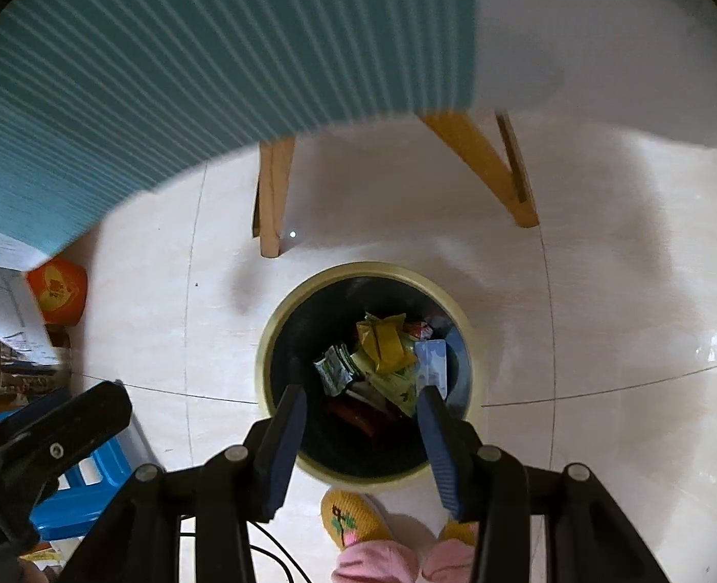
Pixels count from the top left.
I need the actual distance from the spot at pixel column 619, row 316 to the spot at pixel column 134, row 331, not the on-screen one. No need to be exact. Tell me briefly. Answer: That's roughly 1.16 meters.
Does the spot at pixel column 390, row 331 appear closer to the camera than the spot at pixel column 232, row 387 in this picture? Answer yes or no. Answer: Yes
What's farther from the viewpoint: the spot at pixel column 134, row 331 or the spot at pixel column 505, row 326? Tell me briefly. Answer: The spot at pixel column 134, row 331, it's more distant.
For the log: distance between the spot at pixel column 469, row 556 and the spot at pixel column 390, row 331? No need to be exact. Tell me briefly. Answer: Close to 0.36 meters.
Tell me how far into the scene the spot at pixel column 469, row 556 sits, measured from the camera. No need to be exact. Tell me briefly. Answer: It's roughly 0.31 meters from the lens.
